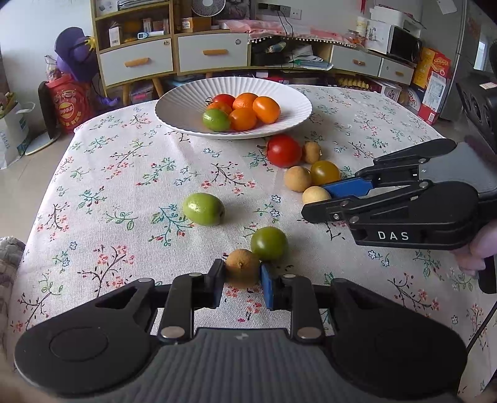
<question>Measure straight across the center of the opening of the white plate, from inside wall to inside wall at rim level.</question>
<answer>196 millimetres</answer>
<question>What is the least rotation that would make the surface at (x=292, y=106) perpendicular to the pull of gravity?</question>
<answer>29 deg</answer>
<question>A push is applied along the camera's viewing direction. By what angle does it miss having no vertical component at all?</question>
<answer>46 deg</answer>
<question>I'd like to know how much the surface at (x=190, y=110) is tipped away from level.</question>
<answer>25 deg</answer>
